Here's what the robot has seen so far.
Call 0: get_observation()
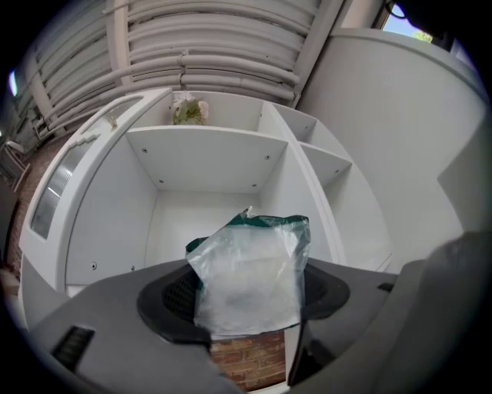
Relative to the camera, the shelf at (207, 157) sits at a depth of thirty-two centimetres.
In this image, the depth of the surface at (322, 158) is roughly thirty-five centimetres.
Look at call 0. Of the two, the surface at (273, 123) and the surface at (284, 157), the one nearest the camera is the surface at (284, 157).
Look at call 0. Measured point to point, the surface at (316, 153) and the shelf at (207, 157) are thirty-four centimetres apart.
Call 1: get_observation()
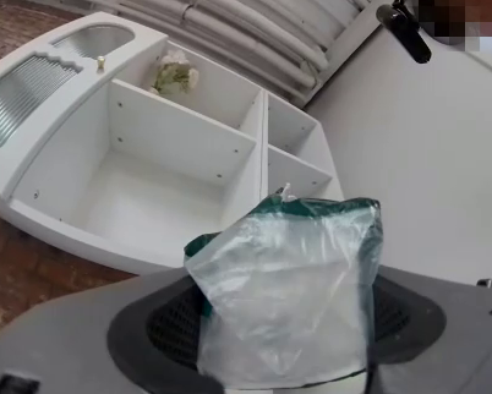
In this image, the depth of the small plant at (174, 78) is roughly fifty-six centimetres.
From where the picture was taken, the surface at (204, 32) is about ninety-nine centimetres away.
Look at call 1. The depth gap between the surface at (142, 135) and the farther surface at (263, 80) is seventy-seven centimetres.
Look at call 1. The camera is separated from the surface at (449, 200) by forty-five centimetres.
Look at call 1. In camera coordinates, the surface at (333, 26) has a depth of one hundred seven centimetres.
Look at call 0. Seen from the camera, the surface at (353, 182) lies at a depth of thirty-five centimetres.
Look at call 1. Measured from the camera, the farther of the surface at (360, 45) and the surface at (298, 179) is the surface at (360, 45).
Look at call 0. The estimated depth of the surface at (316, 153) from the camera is thirty-three centimetres.
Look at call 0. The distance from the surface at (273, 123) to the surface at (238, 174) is twenty-two centimetres.
